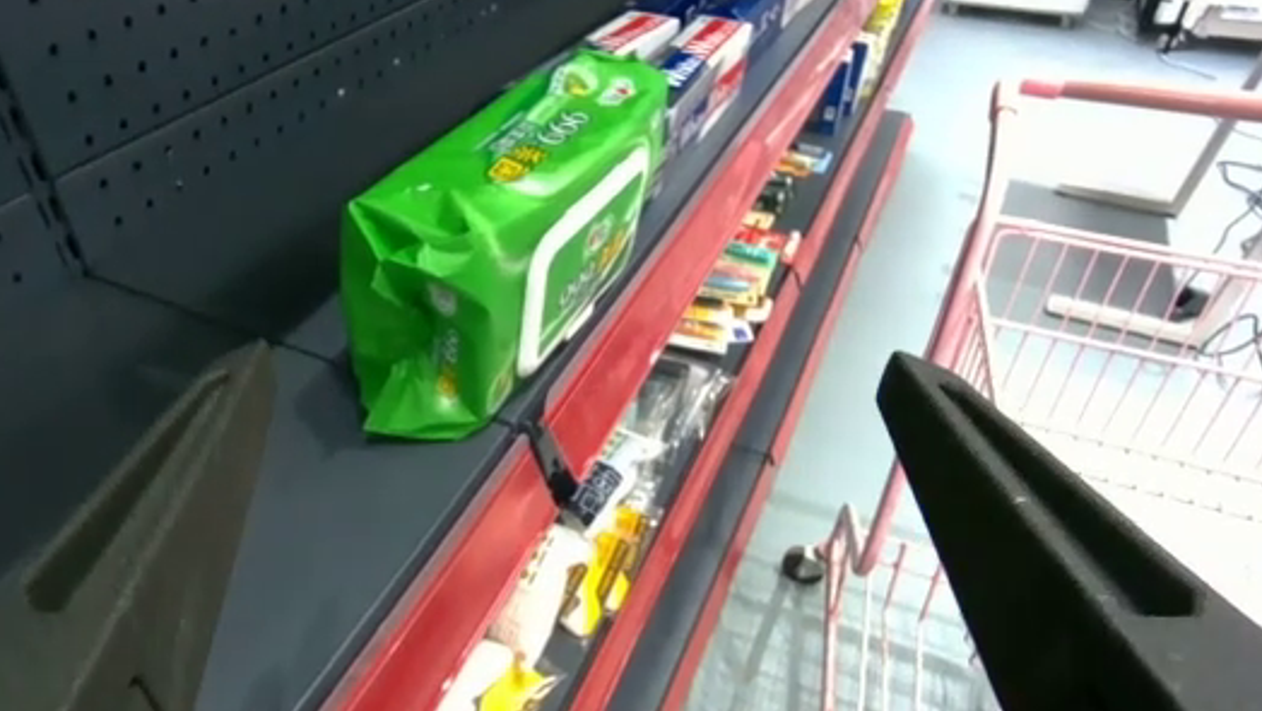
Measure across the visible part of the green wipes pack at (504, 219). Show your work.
Physical span ≈ 21.0 cm
Edge pixels: (357, 379), (648, 65)
Apparent span = √((648 - 357)² + (379 - 65)²) = 428 px
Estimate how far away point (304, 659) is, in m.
0.278
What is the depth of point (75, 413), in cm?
37.3
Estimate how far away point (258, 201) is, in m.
0.517
